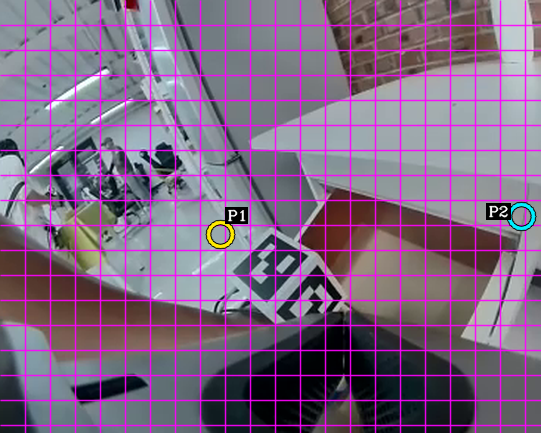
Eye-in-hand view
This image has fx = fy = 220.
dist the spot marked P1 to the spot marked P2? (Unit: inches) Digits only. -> 86.7
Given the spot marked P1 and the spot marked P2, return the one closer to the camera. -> spot marked P2
